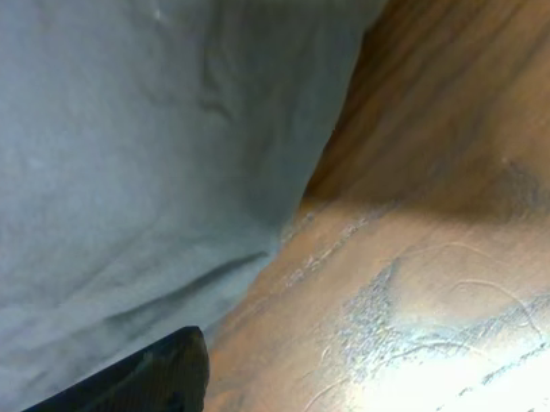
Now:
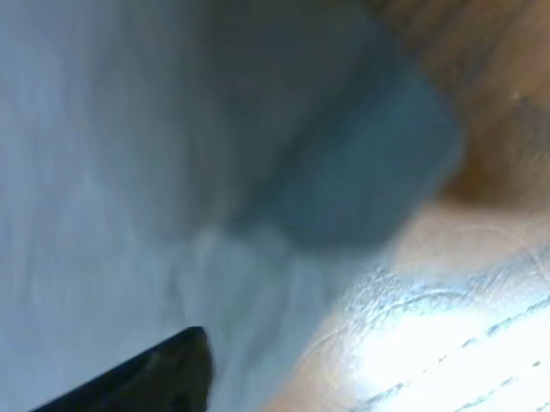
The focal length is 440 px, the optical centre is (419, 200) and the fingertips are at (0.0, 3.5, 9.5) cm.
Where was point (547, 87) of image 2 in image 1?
[533, 152]
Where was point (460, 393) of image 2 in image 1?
out of view
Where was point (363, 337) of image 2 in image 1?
[364, 387]
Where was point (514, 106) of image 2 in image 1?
[503, 169]
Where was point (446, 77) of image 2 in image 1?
[439, 145]
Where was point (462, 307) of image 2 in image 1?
[459, 356]
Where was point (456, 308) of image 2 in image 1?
[452, 358]
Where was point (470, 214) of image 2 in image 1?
[465, 268]
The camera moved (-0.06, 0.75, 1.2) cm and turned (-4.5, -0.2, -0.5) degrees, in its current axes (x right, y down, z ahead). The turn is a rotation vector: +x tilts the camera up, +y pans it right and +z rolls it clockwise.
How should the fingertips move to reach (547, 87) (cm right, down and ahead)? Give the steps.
Match in image 1: (533, 152)
Lens distortion: small
Without the rotation = (533, 152) rotated by (4.5, 0.2, 0.5) degrees = (537, 118)
Parallax in y = 118 - 87 = 31 px
Pixels from centre = 118 - 200 = -82 px
Depth = (focal length * move down - pixels from centre * move ahead) / parallax = (440 * 0.75 - (-82) * 1.2) / 31 = (330 - (-98.4)) / 31 = 428.4 / 31 = 13.8 cm
Right of the camera = (x - centre x) * depth / focal length = (547 - 419) * 13.8 / 440 = 4.0 cm
Down from the camera = (y - centre y) * depth / focal length = (87 - 200) * 13.8 / 440 = -3.5 cm
From the fingertips = (right, down, depth) - fingertips = (4.0, -3.5, 13.8) - (0.0, 3.5, 9.5) = (4.0, -7.0, 4.3) cm
Would closing now pinch that exact spot? no
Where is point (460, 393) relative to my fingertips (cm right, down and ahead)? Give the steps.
Match in image 1: out of view, so can't triangulate
Estimated depth ~ 15.8 cm
Right of the camera = (x - centre x) * depth / focal length = (460 - 419) * 15.8 / 440 = 1.5 cm
Down from the camera = (y - centre y) * depth / focal length = (393 - 200) * 15.8 / 440 = 6.9 cm
From the fingertips = (right, down, depth) - fingertips = (1.5, 6.9, 15.8) - (0.0, 3.5, 9.5) = (1.5, 3.4, 6.3) cm
Would closing now pinch that exact spot? no
